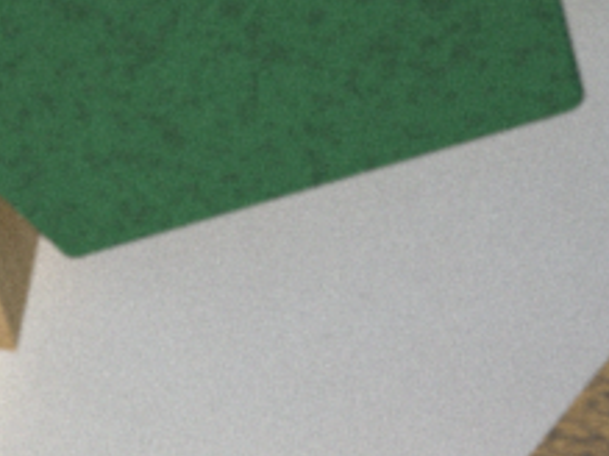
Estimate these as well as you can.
* **the spot at pixel (279, 223) depth beyond the sponge at pixel (212, 9):** 8.7 centimetres
* **farther target (the spot at pixel (98, 276), the spot at pixel (223, 104)):** the spot at pixel (98, 276)
* **distance from camera to the spot at pixel (126, 37):** 14.3 centimetres
